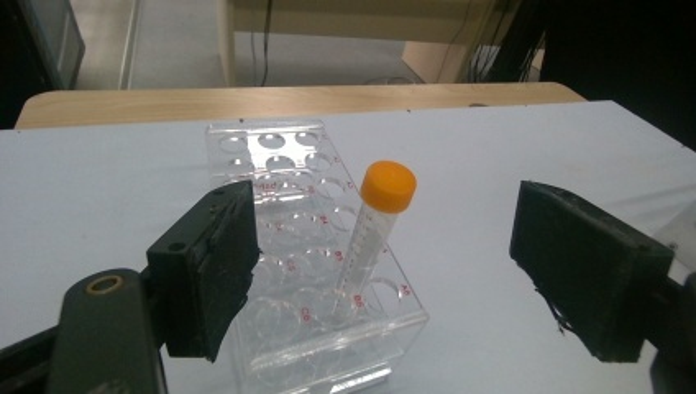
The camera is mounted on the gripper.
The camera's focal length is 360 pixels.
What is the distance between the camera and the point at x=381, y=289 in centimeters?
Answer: 16.2 centimeters
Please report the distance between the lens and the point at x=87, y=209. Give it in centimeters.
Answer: 25.2 centimeters
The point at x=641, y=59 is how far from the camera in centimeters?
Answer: 104.0 centimeters
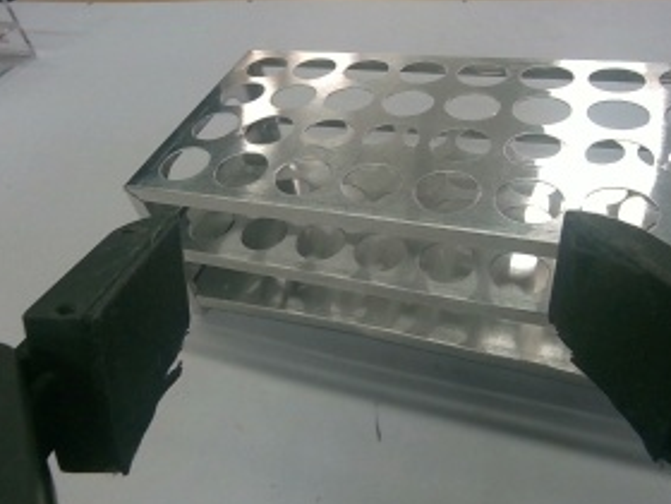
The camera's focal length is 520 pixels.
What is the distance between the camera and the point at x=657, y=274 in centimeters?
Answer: 7.6 centimeters
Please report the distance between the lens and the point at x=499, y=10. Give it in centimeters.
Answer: 39.9 centimeters
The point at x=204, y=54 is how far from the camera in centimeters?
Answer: 42.5 centimeters
